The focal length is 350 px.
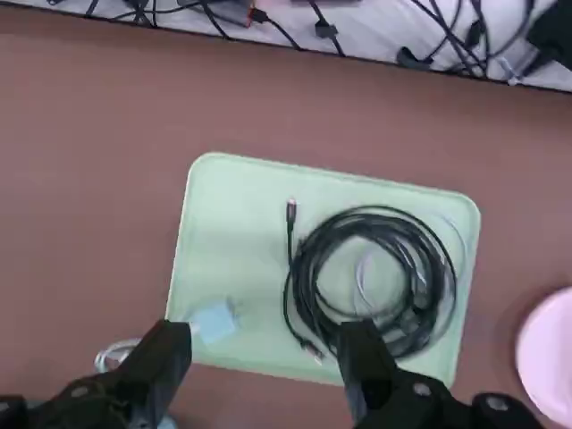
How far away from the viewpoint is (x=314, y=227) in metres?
0.446

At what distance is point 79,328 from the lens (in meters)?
0.442

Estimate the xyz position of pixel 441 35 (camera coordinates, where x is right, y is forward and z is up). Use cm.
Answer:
(19.8, 44.5, 23.8)

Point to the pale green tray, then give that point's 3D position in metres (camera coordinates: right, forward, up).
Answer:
(233,231), at (-0.071, 0.445, -0.018)

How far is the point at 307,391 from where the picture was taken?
1.472 ft

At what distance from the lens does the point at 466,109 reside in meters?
0.450

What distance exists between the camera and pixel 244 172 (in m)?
0.444

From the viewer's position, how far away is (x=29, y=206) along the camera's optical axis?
440 mm

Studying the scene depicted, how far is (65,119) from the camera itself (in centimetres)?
44.0

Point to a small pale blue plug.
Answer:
(213, 320)

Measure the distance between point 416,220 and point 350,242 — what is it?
88 mm

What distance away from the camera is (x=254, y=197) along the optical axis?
0.445 metres

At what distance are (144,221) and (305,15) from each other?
0.336 meters

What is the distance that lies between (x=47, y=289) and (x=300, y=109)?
15.74 inches

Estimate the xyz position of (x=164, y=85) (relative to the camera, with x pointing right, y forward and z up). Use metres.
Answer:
(-0.160, 0.442, 0.171)

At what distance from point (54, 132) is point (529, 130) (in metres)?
0.618
